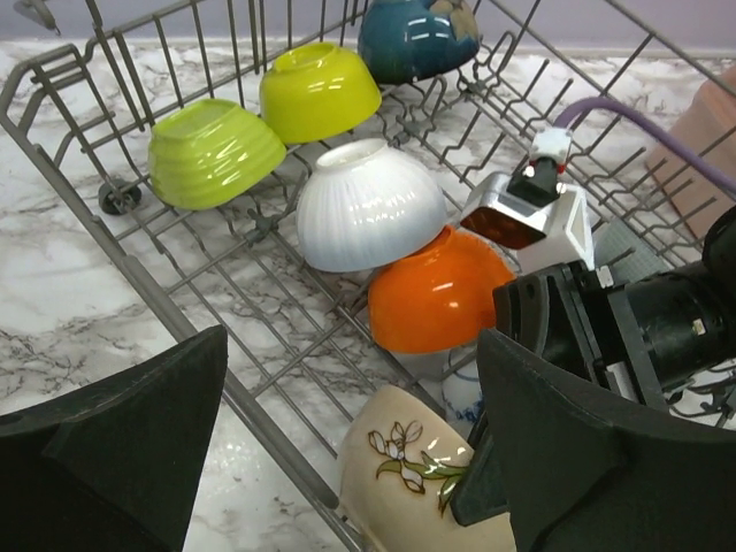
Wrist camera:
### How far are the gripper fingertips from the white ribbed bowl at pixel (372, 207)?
167 mm.

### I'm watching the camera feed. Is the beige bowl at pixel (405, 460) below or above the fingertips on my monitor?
Below.

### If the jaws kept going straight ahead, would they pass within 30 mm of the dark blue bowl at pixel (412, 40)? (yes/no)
No.

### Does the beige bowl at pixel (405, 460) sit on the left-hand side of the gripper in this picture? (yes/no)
No.

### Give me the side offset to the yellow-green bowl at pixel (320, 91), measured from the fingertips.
35 mm to the left.

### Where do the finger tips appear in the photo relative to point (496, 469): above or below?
Above.

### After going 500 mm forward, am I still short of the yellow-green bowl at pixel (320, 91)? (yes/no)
No.

